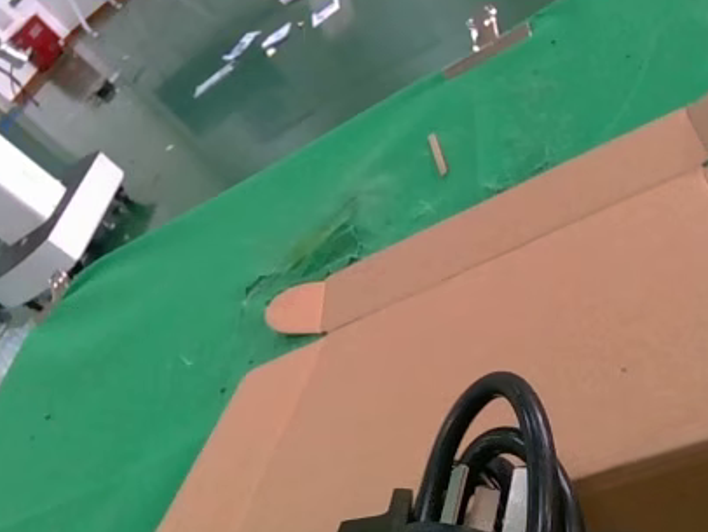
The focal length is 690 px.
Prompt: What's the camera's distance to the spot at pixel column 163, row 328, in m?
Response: Looks like 0.568 meters.

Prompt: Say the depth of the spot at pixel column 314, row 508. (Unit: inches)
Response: Its depth is about 11.0 inches.

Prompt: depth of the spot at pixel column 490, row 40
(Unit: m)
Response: 0.526 meters from the camera.

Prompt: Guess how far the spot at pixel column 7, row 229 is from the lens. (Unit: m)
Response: 2.811 meters, roughly.

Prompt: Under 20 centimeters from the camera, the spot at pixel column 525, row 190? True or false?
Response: False.

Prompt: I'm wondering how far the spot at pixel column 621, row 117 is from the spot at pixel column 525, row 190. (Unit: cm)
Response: Roughly 6.7 centimeters in a straight line.

